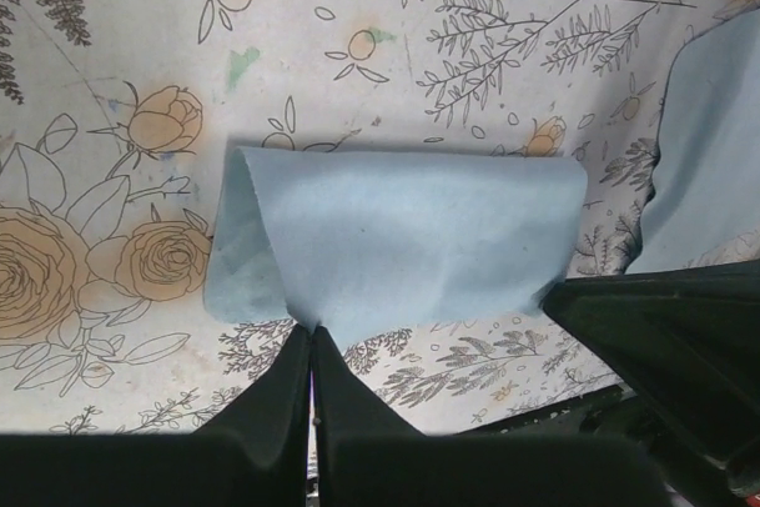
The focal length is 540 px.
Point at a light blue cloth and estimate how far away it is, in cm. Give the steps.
Pixel: (375, 244)
Endpoints: (392, 329), (398, 154)
Size in the image = sqrt((398 - 392)^2 + (329 - 154)^2) = 175 px
Real size: about 5.6 cm
Distance = focal length * real size / size in the image = 540 * 5.6 / 175 = 17.3 cm
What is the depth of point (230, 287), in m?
0.17
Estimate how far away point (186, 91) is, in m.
0.13
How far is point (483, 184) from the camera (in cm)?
18.1
